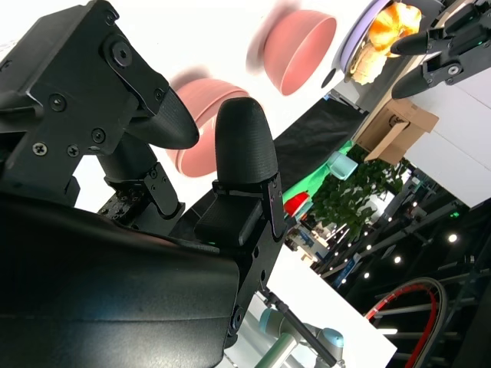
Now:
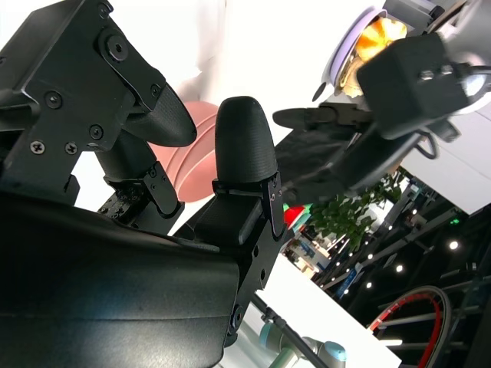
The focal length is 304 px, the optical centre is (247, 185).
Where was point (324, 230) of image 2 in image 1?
[324, 220]
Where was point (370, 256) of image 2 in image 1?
[368, 247]
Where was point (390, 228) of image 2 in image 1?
[389, 219]
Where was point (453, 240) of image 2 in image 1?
[452, 233]
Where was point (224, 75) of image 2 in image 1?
[239, 55]
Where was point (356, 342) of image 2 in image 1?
[354, 329]
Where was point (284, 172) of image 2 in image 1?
[288, 159]
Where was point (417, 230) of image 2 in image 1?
[417, 222]
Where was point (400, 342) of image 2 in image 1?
[395, 331]
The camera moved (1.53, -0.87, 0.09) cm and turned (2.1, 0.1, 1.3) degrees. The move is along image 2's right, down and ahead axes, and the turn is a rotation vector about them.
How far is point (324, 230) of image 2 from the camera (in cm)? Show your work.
Same point in image 1: (324, 220)
Lens distortion: small
Without the rotation = (324, 220) rotated by (-2.1, -0.1, -1.3) degrees = (325, 230)
Disparity in x = 325 - 324 = 1 px, too small to triangulate
Depth by eye ≈ 401.9 cm
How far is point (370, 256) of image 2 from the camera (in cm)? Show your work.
Same point in image 1: (368, 247)
Lens distortion: small
Without the rotation = (368, 247) rotated by (-2.1, -0.1, -1.3) degrees = (370, 256)
Disparity in x = 370 - 370 = 0 px, too small to triangulate
Depth by eye ≈ 498.8 cm
